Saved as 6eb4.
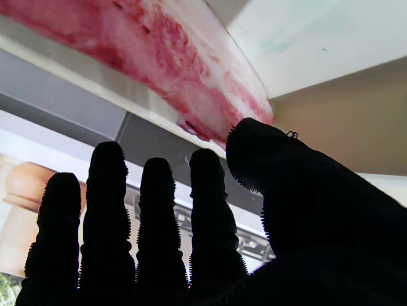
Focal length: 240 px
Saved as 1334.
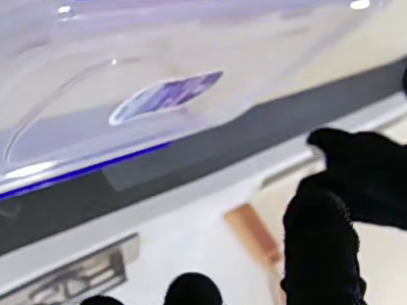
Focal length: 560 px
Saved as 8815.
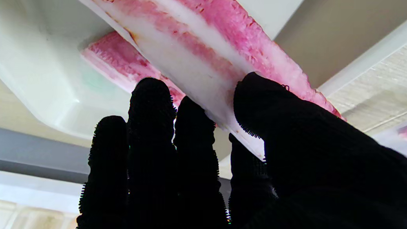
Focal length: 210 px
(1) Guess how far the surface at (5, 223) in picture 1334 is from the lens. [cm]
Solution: 52.7 cm
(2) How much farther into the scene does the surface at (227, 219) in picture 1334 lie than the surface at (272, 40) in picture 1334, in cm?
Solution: 46.9 cm
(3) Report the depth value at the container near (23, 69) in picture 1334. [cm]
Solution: 14.4 cm
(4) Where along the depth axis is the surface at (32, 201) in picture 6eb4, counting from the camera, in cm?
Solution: 28.6 cm
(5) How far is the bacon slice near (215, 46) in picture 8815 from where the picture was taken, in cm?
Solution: 10.3 cm
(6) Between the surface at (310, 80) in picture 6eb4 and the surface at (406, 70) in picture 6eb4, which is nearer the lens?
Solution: The surface at (406, 70) in picture 6eb4
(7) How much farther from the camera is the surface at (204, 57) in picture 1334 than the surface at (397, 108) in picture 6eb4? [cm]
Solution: 8.6 cm
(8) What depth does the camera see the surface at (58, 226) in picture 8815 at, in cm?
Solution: 38.5 cm
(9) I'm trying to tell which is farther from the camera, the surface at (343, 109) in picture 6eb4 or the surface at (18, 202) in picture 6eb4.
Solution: The surface at (18, 202) in picture 6eb4
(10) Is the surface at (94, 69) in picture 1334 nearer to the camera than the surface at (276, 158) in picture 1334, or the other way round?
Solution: The surface at (94, 69) in picture 1334
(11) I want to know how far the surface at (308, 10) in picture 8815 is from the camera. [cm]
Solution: 12.9 cm
